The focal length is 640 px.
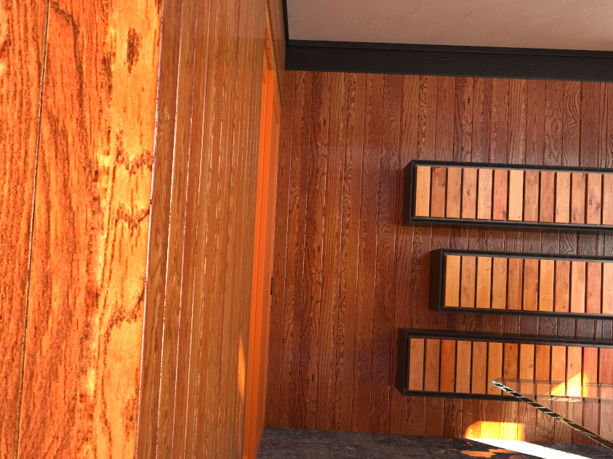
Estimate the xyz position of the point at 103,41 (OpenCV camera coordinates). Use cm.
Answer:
(-27, -25, 84)

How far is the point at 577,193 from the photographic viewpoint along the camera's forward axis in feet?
13.1

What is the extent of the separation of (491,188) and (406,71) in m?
0.99

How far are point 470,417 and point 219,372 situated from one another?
3.02 metres

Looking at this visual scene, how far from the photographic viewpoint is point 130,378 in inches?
31.9

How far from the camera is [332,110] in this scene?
4346mm

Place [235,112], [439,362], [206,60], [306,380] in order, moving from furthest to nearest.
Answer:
[306,380] > [439,362] > [235,112] > [206,60]

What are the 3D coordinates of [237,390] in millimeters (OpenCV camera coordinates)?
(-225, 524, 2077)

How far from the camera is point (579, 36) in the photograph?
4.13 m

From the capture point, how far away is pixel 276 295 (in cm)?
425

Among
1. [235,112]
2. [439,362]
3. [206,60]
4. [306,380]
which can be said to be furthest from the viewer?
[306,380]

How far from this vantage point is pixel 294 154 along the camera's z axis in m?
4.32

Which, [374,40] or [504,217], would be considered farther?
[374,40]

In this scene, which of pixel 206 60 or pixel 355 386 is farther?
pixel 355 386

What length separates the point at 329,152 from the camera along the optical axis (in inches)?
170

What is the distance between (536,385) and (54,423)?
6.24ft

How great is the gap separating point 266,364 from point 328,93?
1840 millimetres

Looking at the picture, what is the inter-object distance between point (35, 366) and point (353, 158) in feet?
11.9

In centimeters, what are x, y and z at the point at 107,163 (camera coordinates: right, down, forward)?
(-26, -9, 83)

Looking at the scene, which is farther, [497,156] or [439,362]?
[497,156]

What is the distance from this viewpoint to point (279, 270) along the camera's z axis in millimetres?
4258

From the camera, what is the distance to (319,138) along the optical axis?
4.33 meters

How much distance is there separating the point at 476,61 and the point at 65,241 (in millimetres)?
3996
